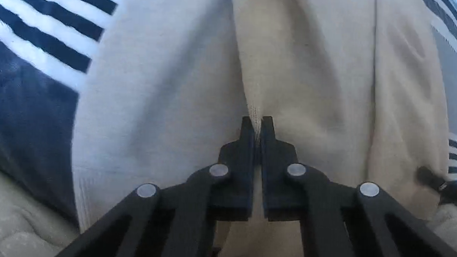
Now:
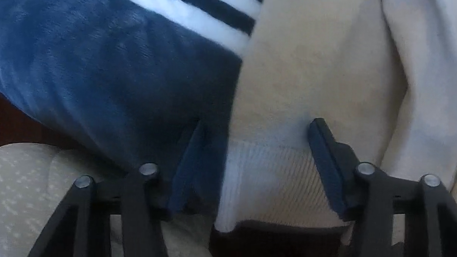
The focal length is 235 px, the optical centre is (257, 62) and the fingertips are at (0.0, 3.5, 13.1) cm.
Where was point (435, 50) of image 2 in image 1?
[301, 62]
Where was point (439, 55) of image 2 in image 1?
[307, 67]
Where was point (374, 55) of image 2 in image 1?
[212, 77]
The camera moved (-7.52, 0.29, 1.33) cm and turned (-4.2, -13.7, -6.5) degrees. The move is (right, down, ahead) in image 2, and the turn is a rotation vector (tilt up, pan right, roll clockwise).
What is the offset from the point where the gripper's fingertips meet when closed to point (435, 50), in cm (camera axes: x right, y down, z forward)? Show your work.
Match in image 1: (301, 62)
Lens distortion: too large to triangulate
Depth: about 14.6 cm
Right of the camera: about 14.0 cm
Down from the camera: about -0.9 cm
From the fingertips = (right, down, depth) - fingertips = (14.0, -0.9, 14.6) - (0.0, 3.5, 13.1) = (14.0, -4.4, 1.5) cm
Would closing now pinch that exact spot? no
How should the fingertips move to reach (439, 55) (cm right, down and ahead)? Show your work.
Match in image 1: (307, 67)
Lens distortion: too large to triangulate
Depth: about 14.6 cm
Right of the camera: about 14.5 cm
Down from the camera: about -0.6 cm
From the fingertips = (right, down, depth) - fingertips = (14.5, -0.6, 14.6) - (0.0, 3.5, 13.1) = (14.5, -4.1, 1.5) cm
Would closing now pinch that exact spot? no
